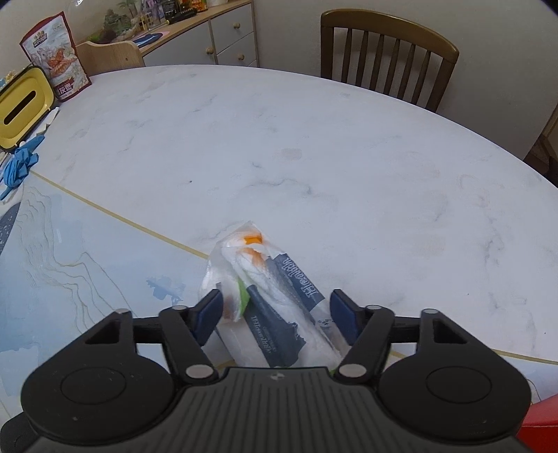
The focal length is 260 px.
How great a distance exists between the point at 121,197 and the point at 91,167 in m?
0.097

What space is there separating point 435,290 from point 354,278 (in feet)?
0.234

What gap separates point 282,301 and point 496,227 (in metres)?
0.246

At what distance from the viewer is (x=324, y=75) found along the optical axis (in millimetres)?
803

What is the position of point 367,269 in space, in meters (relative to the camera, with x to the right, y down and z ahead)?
(0.070, 0.028, 0.193)

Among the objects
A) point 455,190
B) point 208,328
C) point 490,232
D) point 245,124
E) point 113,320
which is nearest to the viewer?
point 113,320

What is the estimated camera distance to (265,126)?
0.281m

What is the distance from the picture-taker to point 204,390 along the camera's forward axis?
4.9 centimetres

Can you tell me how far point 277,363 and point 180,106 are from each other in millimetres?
343

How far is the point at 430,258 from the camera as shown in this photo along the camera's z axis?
193 mm

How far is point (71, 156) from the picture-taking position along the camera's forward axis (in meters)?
0.294

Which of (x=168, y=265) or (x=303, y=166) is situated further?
(x=303, y=166)

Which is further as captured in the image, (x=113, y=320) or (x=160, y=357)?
(x=160, y=357)

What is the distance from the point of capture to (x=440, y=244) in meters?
0.199

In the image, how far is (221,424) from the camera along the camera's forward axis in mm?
39

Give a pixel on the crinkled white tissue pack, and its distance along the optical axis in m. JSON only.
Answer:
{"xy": [276, 307], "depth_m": 0.120}

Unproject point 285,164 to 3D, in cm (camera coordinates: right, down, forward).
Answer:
(0.8, -6.6, 24.9)

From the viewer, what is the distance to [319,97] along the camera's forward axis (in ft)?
1.012
